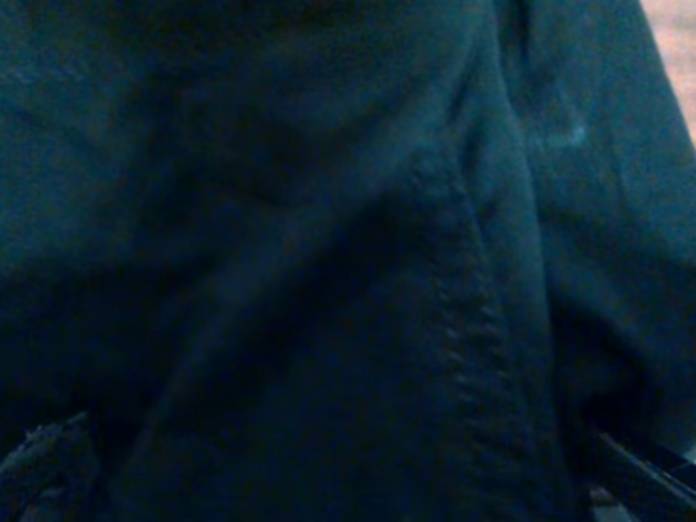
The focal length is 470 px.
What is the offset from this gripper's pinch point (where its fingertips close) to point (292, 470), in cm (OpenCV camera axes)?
(-0.6, 1.0, 0.3)

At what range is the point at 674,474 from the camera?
7.0 centimetres

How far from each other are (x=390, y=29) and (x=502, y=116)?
0.033 m

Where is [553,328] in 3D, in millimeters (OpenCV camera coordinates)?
(45, 15, 106)

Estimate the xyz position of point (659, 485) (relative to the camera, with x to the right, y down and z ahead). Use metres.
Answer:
(0.043, 0.031, 0.067)

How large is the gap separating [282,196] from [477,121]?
4.8 centimetres

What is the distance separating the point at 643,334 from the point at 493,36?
0.076 meters

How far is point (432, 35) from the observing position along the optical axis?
0.357 ft

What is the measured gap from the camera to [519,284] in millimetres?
105

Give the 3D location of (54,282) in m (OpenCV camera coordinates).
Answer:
(-0.063, 0.005, 0.098)

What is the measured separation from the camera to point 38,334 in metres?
0.097

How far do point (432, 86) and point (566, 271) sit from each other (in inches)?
2.05

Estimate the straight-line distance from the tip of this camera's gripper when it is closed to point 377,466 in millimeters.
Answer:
16

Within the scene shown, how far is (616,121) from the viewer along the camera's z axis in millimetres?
119

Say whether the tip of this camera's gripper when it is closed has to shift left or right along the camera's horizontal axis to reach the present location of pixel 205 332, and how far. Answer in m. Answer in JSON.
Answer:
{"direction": "left", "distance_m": 0.025}

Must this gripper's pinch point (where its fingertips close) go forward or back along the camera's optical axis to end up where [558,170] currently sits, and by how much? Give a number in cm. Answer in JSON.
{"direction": "forward", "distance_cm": 1.9}

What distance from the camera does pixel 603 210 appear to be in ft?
0.374

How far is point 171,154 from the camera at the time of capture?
0.105 m

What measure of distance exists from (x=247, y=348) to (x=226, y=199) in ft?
0.110

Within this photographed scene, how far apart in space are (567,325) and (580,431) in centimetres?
2.8

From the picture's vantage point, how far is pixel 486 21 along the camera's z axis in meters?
0.113

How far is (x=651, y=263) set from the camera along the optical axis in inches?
4.41
